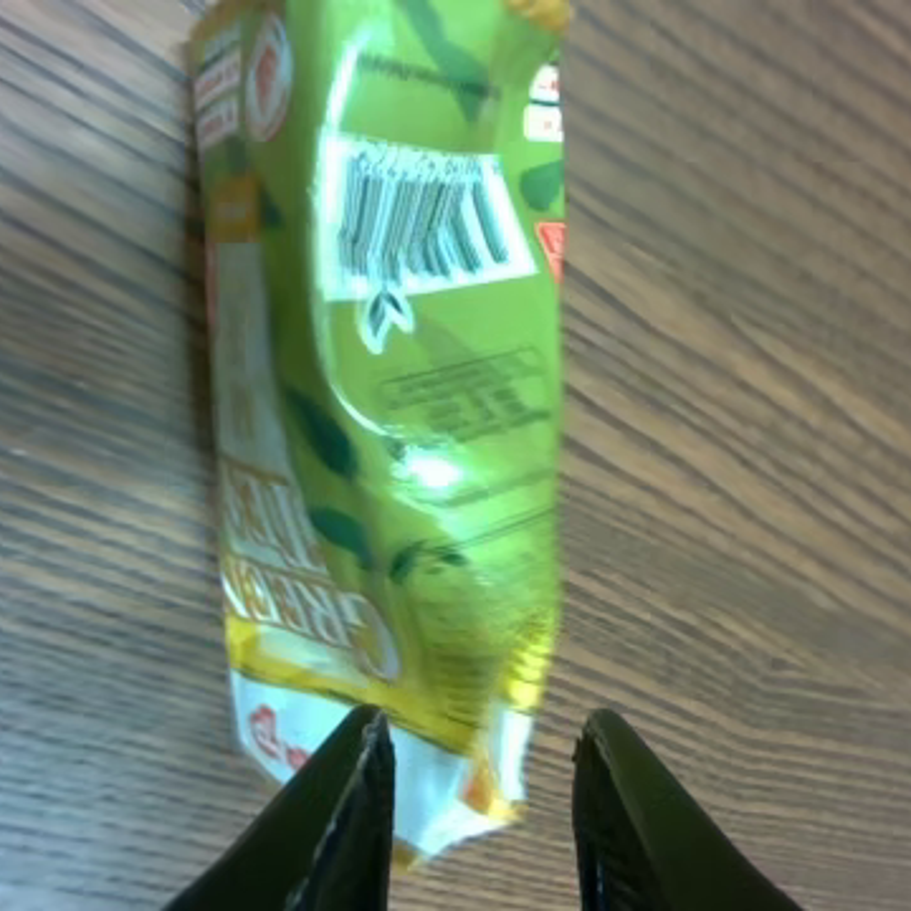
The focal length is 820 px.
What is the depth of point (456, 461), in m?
0.102
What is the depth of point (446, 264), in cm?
10.1
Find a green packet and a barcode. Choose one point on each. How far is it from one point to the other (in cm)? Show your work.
Green packet: pixel (378, 102), depth: about 9.6 cm
Barcode: pixel (423, 236), depth: about 9.9 cm
Gap in the image plane: about 1.6 cm
Depth gap = 9.9 - 9.6 = 0.3 cm
Distance = sqrt(gap in the image plane^2 + depth gap^2) = sqrt(1.6^2 + 0.3^2) = 1.6 cm
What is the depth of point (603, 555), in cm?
19.4
